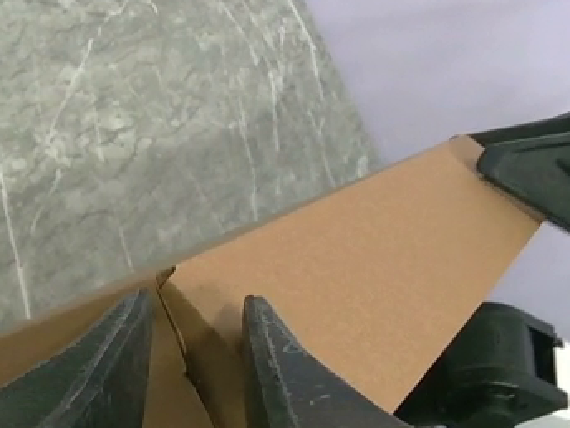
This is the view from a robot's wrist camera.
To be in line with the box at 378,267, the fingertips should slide 5.6 cm to the right.
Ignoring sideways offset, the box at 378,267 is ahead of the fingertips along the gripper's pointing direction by 4.1 cm.
